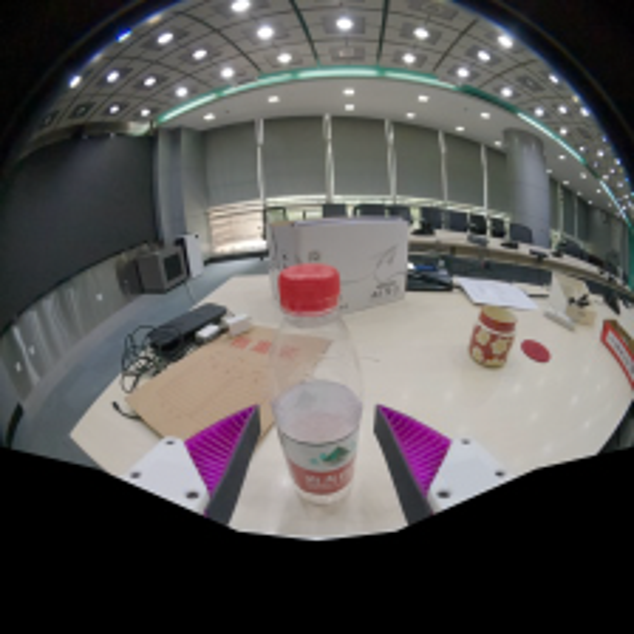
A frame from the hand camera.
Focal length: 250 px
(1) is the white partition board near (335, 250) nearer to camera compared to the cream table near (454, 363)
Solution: no
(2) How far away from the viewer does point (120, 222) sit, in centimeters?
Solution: 254.9 centimeters
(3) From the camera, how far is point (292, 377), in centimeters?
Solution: 13.5 centimeters
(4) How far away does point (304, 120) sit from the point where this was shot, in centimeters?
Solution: 394.5 centimeters
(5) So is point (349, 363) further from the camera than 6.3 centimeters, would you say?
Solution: yes
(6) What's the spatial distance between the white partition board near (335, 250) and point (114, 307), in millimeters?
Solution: 3867 millimeters
